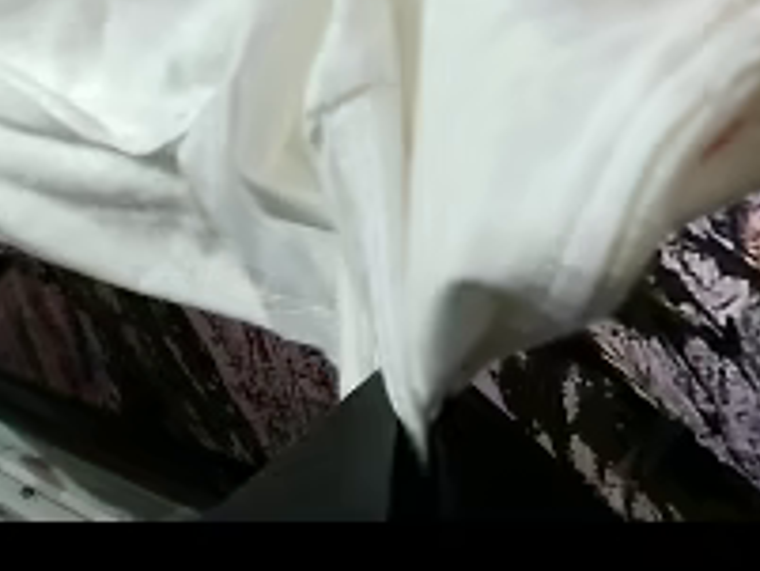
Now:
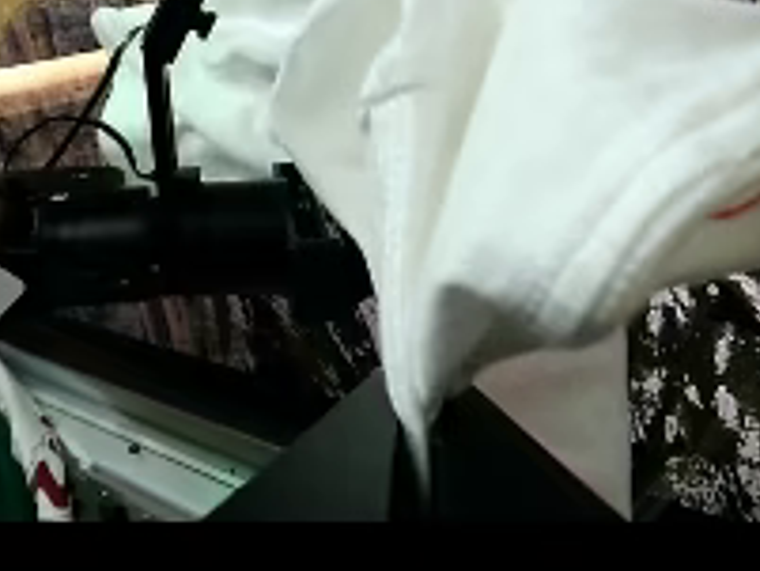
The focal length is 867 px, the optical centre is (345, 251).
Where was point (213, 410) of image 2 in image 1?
[95, 445]
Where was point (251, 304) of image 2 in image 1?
[103, 332]
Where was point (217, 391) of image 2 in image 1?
[94, 425]
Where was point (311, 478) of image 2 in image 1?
on the gripper
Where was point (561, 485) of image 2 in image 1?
on the gripper
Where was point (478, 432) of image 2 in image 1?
on the gripper
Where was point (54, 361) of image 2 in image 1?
out of view
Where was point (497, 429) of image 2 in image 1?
on the gripper
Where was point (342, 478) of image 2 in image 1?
on the gripper
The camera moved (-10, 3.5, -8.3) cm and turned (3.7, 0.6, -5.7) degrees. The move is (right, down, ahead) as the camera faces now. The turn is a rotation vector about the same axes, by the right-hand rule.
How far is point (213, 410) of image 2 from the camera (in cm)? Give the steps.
Same point in image 1: (95, 445)
Lens distortion: small
Corrected for the turn = (95, 445) rotated by (-3.7, -0.6, 5.7) degrees = (60, 478)
Parallax in x = 60 − 213 = -153 px
Pixels from centre = 60 − 345 = -285 px
Depth = (focal length × move right − pixels from centre × move ahead) / parallax = (867 × (-10) − (-285) × (-8.3)) / (-153) = (-8670 − 2365.5) / (-153) = -11035.5 / (-153) = 72.1 cm
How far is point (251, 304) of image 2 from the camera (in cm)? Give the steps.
Same point in image 1: (103, 332)
Lens distortion: small
Corrected for the turn = (103, 332) rotated by (-3.7, -0.6, 5.7) degrees = (82, 364)
Parallax in x = 82 − 251 = -169 px
Pixels from centre = 82 − 345 = -263 px
Depth = (focal length × move right − pixels from centre × move ahead) / parallax = (867 × (-10) − (-263) × (-8.3)) / (-169) = (-8670 − 2182.9) / (-169) = -10852.9 / (-169) = 64.2 cm
